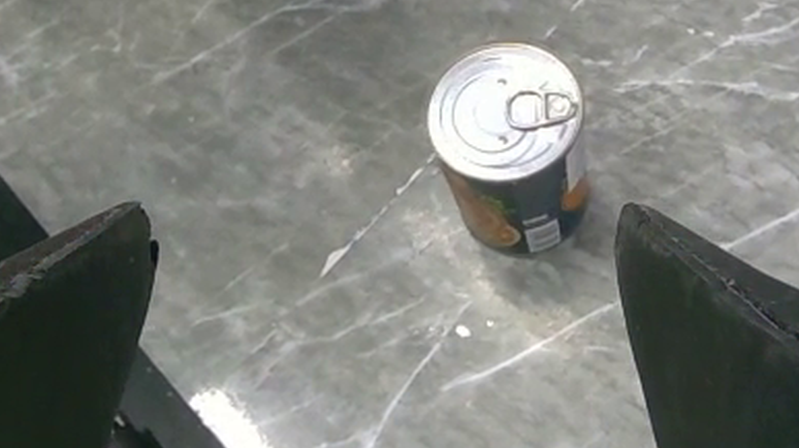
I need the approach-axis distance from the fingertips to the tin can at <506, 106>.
About 166 millimetres.

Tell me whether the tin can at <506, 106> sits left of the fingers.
Nope

